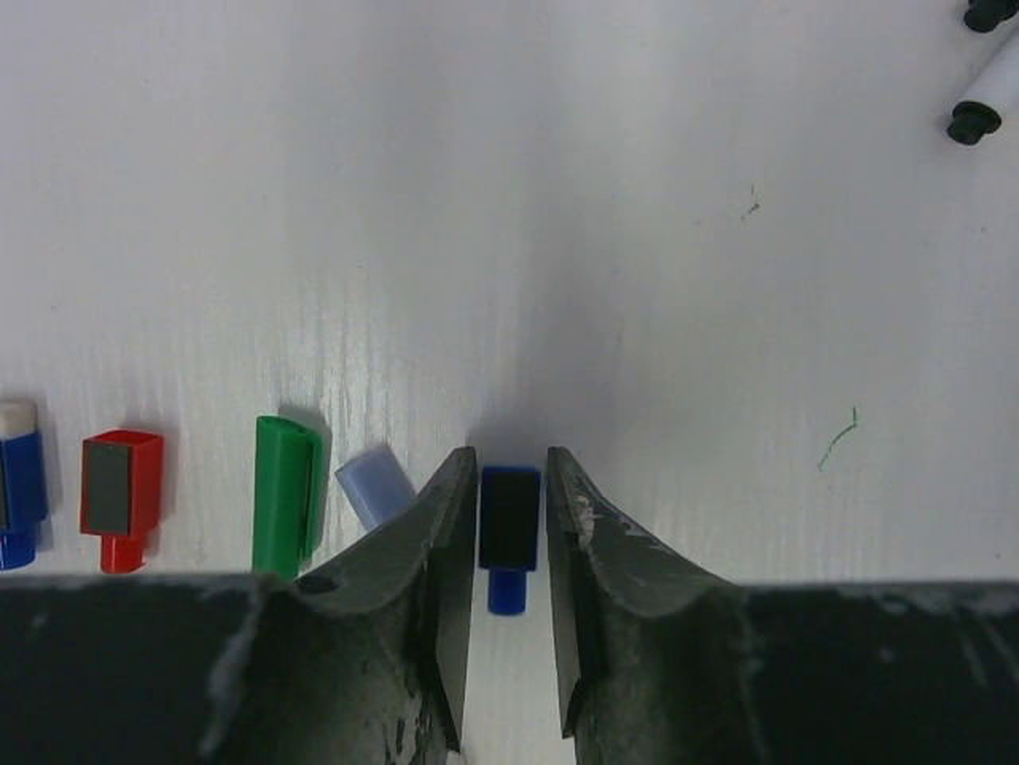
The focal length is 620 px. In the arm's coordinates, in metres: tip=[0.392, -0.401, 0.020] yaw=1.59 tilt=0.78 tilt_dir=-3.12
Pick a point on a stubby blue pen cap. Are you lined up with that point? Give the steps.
Stubby blue pen cap: pixel (23, 477)
Where the gripper would land if lowered vertically: (509, 461)
Offset right in the image ≈ -0.116 m
Offset up in the image ≈ -0.002 m
Image right, in the arm's axes = (cos(yaw), sin(yaw)) = (cos(1.59), sin(1.59)) = (-0.019, 1.000)
Image up, in the arm's axes = (-sin(yaw), cos(yaw)) = (-1.000, -0.019)
Move = offset right * image right + offset up * image up = -0.116 * (-0.019, 1.000) + (-0.002) * (-1.000, -0.019) = (0.004, -0.116) m
Target = tip + move = (0.392, -0.401) + (0.004, -0.116) = (0.396, -0.517) m
Distance to move = sqrt(0.004^2 + (-0.116)^2) = 0.116 m
Lined up (within 0.02 m)? 0.116 >= 0.02, so no
